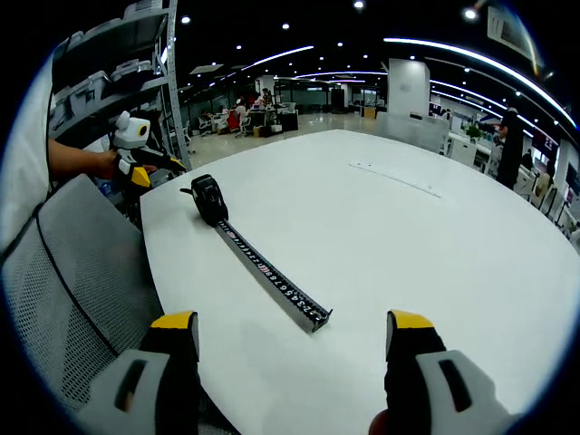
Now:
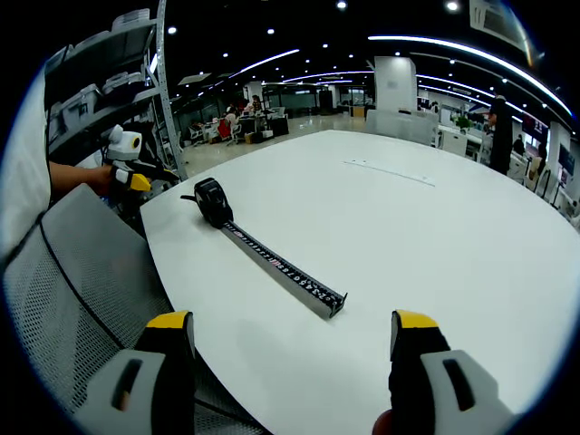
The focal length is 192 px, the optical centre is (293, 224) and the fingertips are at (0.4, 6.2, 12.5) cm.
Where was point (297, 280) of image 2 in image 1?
[284, 290]
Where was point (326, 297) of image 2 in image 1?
[311, 311]
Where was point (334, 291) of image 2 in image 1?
[319, 305]
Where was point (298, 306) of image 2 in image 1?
[283, 317]
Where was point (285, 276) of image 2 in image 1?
[271, 285]
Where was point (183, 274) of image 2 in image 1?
[176, 273]
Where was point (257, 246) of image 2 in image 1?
[248, 249]
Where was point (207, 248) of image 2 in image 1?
[201, 247]
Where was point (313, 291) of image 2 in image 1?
[298, 303]
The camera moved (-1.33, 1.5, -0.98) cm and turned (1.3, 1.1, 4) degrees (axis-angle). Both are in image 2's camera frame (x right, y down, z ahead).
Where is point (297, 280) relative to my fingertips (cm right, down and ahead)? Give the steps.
In image 1: (284, 290)
Lens distortion: small
Corrected for the turn = (284, 290) rotated by (-1.3, -1.1, -4) degrees = (285, 296)
Parallax in y = 296 - 280 = 16 px
Pixels from centre = 296 - 224 = 72 px
Depth = (focal length * move down - pixels from centre * move ahead) / parallax = (192 * 1.5 - 72 * (-0.98)) / 16 = (288 - (-70.56)) / 16 = 358.56 / 16 = 22.4 cm
Right of the camera: about 0.5 cm
Down from the camera: about 6.7 cm
From the fingertips = (right, down, depth) - fingertips = (0.5, 6.7, 22.4) - (0.4, 6.2, 12.5) = (0.1, 0.5, 9.9) cm
Would closing now pinch that exact spot? no
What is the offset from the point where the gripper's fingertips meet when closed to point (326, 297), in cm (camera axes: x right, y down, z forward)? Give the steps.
In image 1: (311, 311)
Lens distortion: too large to triangulate
Depth by eye: about 18.9 cm
Right of the camera: about 3.5 cm
Down from the camera: about 7.7 cm
From the fingertips = (right, down, depth) - fingertips = (3.5, 7.7, 18.9) - (0.4, 6.2, 12.5) = (3.1, 1.5, 6.4) cm
Would closing now pinch that exact spot? no
